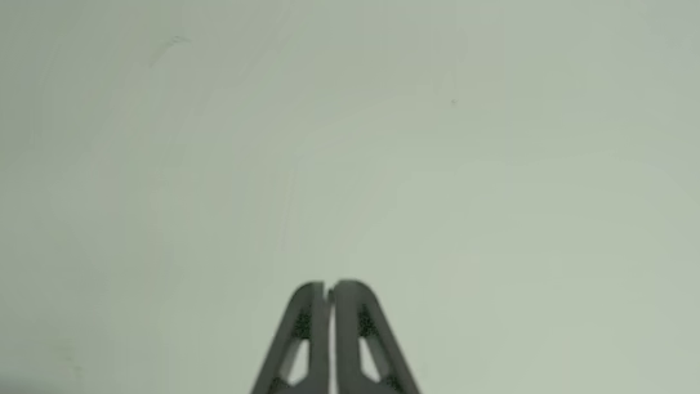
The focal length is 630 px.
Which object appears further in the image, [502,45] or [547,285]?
[547,285]

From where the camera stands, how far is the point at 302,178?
1.958ft

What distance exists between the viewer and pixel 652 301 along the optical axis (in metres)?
0.682

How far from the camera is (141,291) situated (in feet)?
2.151

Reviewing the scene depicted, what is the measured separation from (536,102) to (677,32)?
12.3 cm

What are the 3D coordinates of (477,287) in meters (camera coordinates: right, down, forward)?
(0.134, 0.097, 0.667)

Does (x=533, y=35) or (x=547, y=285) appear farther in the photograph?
(x=547, y=285)

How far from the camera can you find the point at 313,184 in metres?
0.600

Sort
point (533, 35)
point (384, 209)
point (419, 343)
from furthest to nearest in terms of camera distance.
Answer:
point (419, 343)
point (384, 209)
point (533, 35)

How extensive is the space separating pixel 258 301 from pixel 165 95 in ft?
0.791

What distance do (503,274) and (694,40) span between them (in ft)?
0.893

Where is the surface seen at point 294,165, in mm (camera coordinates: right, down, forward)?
(-52, -29, 590)

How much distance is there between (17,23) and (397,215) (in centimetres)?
37.7

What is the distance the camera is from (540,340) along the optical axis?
706mm

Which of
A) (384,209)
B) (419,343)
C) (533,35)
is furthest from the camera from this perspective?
(419,343)

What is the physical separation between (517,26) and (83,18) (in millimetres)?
358

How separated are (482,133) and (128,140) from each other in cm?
32.3

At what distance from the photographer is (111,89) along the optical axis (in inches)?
21.53

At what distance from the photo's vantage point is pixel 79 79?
1.776 ft

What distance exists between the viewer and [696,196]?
0.619 meters

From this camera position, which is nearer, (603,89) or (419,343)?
(603,89)

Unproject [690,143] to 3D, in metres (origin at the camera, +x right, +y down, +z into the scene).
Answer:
(0.310, -0.048, 0.592)

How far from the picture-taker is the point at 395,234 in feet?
2.070
